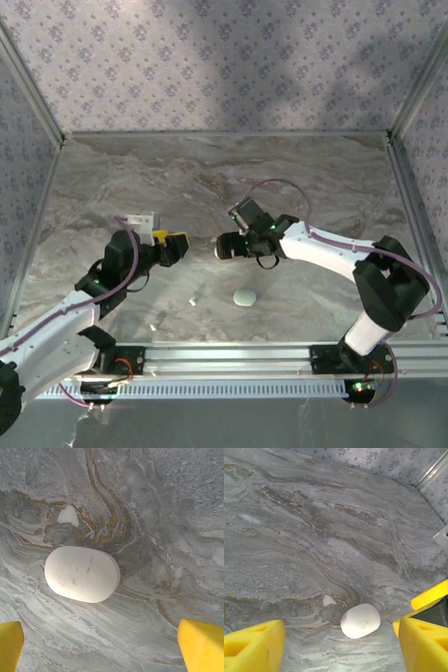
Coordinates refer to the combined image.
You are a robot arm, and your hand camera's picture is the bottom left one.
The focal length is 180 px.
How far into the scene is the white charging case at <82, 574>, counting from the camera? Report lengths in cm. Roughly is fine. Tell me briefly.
The range from the camera to the white charging case at <82, 574> is 14 centimetres.
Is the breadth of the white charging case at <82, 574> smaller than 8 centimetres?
yes
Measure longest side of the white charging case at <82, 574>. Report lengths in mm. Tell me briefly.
Lengthwise, the white charging case at <82, 574> comes in at around 63 millimetres.
